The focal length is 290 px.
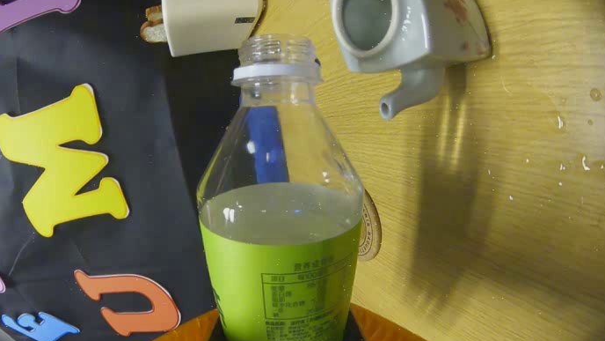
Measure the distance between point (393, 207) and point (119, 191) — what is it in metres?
0.53

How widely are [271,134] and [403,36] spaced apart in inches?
3.12

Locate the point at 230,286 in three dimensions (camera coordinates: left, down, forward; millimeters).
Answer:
(25, 46, 87)

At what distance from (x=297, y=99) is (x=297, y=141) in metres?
0.02

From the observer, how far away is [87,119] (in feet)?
1.45

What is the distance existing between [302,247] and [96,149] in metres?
0.58

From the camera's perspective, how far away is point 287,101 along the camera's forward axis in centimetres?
9.7

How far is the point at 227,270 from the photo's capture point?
3.40 inches

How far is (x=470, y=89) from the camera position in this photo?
0.509 feet

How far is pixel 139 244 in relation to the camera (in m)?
0.53

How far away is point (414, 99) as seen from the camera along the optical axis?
0.13 metres

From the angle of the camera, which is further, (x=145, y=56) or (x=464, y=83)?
(x=145, y=56)

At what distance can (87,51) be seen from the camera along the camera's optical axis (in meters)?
0.40

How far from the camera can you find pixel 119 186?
0.50 meters

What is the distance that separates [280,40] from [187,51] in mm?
403

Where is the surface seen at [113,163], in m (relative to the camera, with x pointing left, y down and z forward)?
(0.391, -0.025, 0.483)

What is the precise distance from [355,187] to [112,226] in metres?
0.61

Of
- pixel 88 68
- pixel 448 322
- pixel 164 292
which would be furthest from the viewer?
pixel 164 292

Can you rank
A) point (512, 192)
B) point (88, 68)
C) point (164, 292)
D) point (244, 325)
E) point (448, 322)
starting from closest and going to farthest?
1. point (244, 325)
2. point (512, 192)
3. point (448, 322)
4. point (88, 68)
5. point (164, 292)

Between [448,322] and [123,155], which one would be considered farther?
[123,155]

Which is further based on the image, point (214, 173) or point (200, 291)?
point (200, 291)

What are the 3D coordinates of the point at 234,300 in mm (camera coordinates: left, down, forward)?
(24, 53, 88)

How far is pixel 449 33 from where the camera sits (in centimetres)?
10.0
